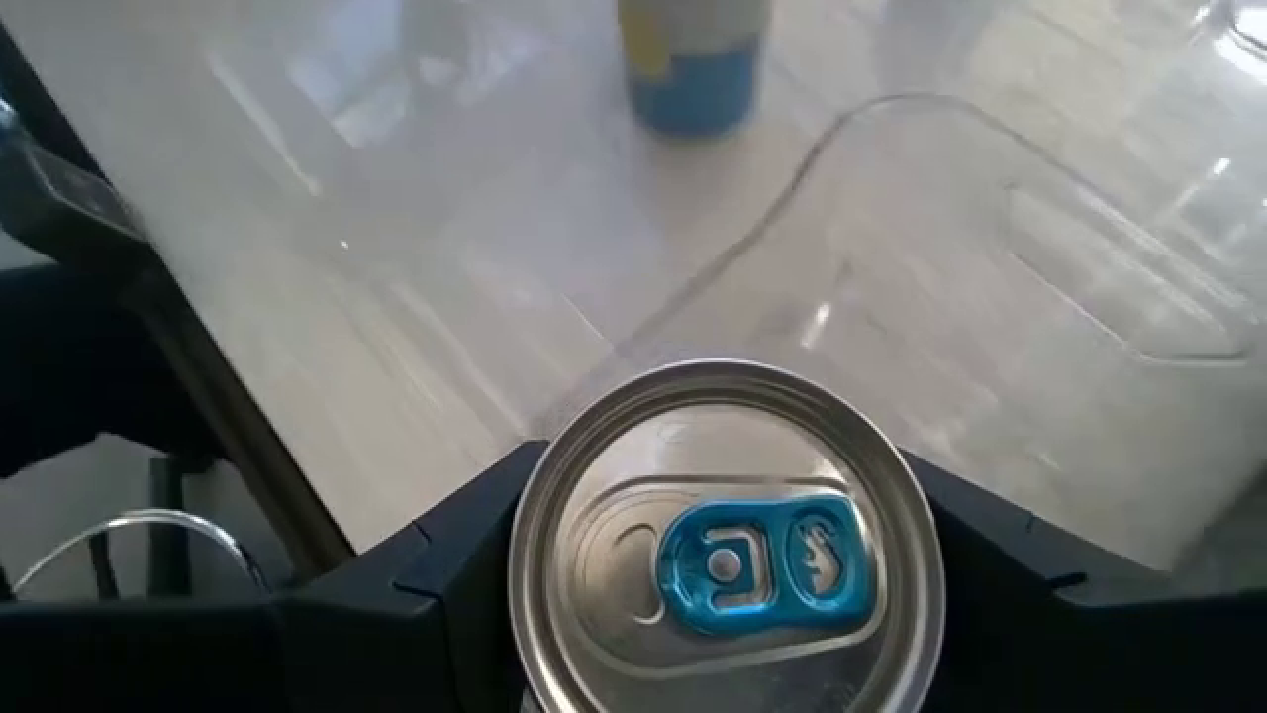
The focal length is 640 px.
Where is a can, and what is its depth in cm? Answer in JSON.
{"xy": [727, 583], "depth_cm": 7.4}
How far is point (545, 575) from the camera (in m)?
0.075
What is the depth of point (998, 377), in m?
0.273
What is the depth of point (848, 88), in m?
0.323
